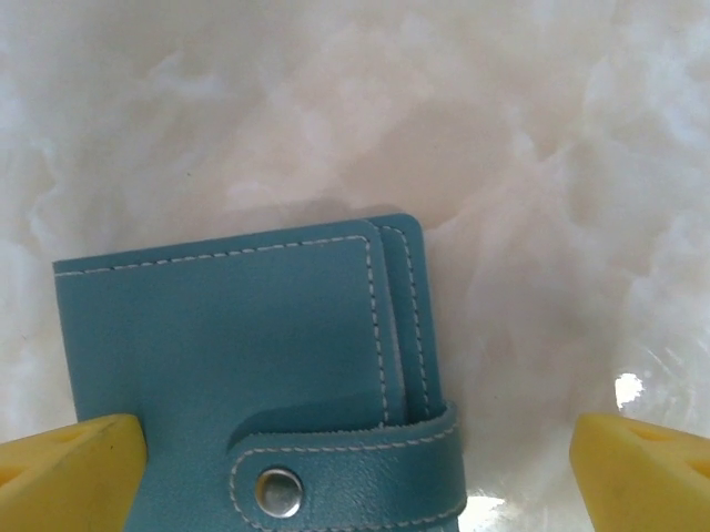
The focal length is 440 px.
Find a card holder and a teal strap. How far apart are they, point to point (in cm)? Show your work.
Card holder: pixel (272, 351), depth ≈ 8.6 cm
Teal strap: pixel (391, 477), depth ≈ 8.2 cm
Difference across the image ≈ 3.3 cm
Depth difference = 8.6 − 8.2 = 0.4 cm
Straight-line distance = √(difference across the image² + depth difference²) = √(3.3² + 0.4²) = 3.3 cm
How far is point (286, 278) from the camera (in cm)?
8.5
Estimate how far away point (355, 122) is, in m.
0.10
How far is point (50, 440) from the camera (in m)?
0.08
